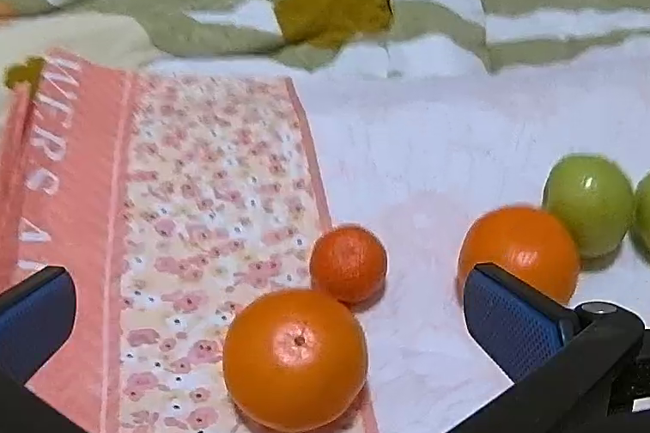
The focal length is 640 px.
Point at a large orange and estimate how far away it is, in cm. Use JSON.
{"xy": [294, 363], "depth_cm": 22.8}
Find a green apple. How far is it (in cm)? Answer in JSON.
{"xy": [590, 197], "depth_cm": 28.5}
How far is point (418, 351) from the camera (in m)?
0.274
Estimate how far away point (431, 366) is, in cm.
26.9
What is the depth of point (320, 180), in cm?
35.6
